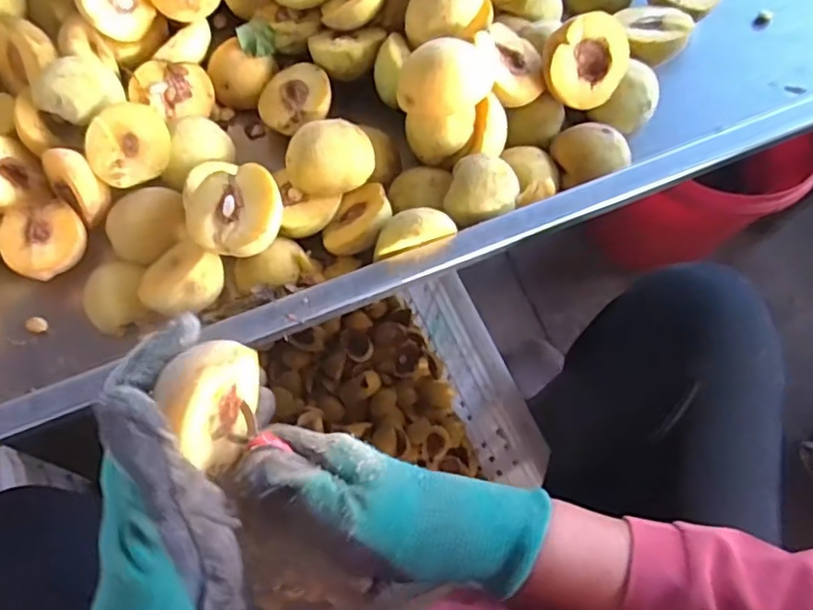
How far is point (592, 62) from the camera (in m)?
0.491
